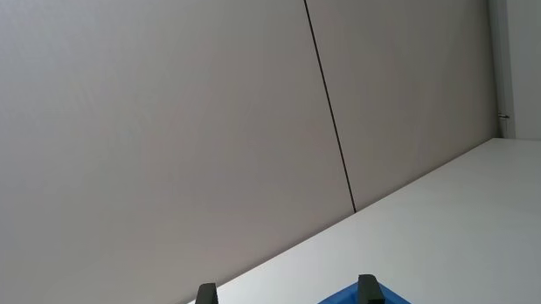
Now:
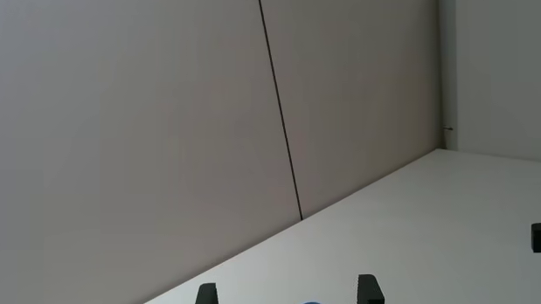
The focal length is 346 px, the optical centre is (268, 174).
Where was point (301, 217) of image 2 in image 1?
[355, 210]
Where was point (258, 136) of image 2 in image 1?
[311, 135]
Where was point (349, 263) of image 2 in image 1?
[403, 250]
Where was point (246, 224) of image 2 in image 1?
[303, 217]
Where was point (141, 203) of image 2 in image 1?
[210, 198]
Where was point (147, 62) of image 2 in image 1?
[211, 75]
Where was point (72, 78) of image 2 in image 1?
[152, 93]
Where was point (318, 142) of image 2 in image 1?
[368, 138]
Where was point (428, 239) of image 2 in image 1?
[483, 226]
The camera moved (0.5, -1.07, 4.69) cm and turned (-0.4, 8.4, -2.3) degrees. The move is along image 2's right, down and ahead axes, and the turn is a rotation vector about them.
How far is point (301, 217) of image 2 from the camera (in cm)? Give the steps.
Same point in image 1: (355, 210)
Lens distortion: small
Corrected for the turn = (355, 210) rotated by (0.4, -8.4, 2.3) degrees = (301, 209)
Parallax in y = 209 − 217 = -8 px, too small to triangulate
Depth ≈ 60.9 cm
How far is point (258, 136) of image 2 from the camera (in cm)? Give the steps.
Same point in image 1: (311, 135)
Lens distortion: small
Corrected for the turn = (311, 135) rotated by (0.4, -8.4, 2.3) degrees = (262, 134)
Parallax in x = 262 − 258 = 4 px, too small to triangulate
Depth ≈ 52.8 cm
